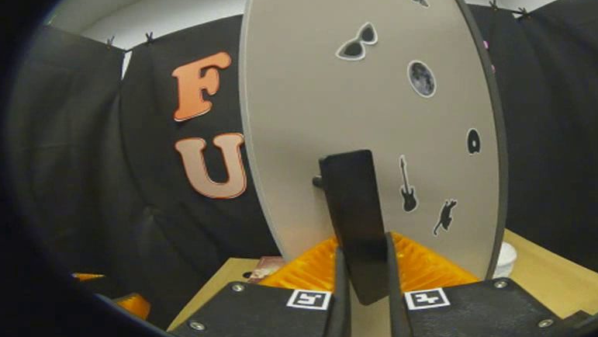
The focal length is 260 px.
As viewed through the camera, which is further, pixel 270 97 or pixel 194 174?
pixel 194 174

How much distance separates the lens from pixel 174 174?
0.969 meters

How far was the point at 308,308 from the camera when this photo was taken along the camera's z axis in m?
0.079

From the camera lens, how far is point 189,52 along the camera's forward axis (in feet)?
3.117

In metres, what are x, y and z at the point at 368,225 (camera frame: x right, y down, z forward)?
(0.040, 0.040, 0.143)

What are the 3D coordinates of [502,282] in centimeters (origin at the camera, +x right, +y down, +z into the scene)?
(7.3, 5.5, 6.2)

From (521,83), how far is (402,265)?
1.180m

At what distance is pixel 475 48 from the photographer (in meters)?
0.275

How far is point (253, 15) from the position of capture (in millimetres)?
131

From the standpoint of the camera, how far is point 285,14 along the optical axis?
0.142 meters

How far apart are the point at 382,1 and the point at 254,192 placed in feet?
2.885

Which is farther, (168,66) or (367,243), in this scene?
(168,66)

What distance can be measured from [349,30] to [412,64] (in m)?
0.076

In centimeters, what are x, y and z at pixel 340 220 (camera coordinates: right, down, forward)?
(2.2, 3.3, 13.5)

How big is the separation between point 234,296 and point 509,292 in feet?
0.349

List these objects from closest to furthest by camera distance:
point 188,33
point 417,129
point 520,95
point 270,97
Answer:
1. point 270,97
2. point 417,129
3. point 520,95
4. point 188,33

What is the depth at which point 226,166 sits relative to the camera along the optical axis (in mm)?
967

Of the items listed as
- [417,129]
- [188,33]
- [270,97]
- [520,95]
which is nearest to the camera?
[270,97]

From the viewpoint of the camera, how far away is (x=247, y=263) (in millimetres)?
990

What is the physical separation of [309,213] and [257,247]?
3.131 ft

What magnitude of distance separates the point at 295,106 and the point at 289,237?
89 millimetres

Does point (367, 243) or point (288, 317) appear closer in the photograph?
point (288, 317)

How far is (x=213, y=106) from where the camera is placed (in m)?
0.950
